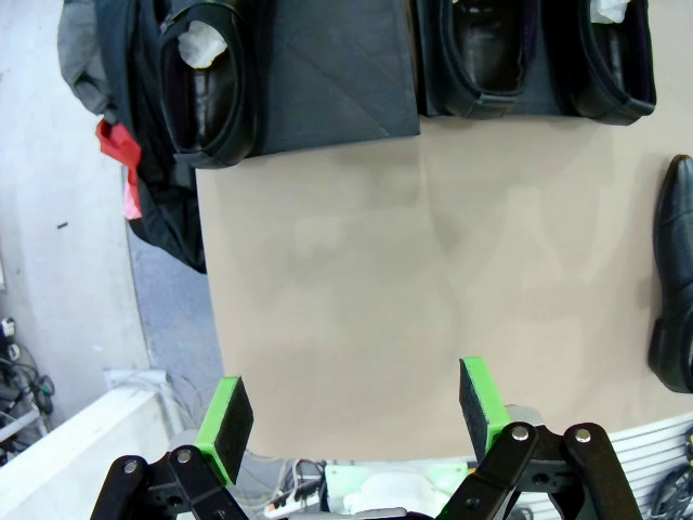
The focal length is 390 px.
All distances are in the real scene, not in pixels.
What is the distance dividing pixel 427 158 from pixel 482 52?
13.9cm

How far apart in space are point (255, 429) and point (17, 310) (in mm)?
2115

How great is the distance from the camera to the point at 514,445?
0.09 metres

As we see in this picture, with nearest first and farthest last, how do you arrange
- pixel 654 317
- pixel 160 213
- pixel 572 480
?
1. pixel 572 480
2. pixel 654 317
3. pixel 160 213

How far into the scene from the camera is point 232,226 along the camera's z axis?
0.43 meters

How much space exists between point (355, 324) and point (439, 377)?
114 mm

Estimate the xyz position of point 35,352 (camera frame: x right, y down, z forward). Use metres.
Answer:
(-1.786, 0.486, 1.677)

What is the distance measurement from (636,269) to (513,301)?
16.2cm

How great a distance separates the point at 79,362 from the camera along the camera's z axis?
161.3cm

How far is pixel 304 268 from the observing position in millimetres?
426

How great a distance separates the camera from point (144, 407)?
1.42 meters

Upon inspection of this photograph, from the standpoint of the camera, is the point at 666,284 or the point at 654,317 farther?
the point at 654,317

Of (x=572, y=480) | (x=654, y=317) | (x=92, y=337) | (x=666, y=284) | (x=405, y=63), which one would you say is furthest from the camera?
(x=92, y=337)

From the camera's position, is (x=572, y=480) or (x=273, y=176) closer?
(x=572, y=480)

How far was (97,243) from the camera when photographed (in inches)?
57.93

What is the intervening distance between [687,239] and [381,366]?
381 mm

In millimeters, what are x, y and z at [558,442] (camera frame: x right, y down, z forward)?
(57, 48, 90)

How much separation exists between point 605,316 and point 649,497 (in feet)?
1.91

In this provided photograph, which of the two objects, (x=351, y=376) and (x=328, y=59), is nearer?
(x=328, y=59)

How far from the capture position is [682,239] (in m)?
0.32

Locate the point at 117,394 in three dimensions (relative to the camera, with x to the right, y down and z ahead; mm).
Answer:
(-1053, 579, 1496)

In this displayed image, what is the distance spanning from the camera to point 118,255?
4.792ft

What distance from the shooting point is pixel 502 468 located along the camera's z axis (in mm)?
81
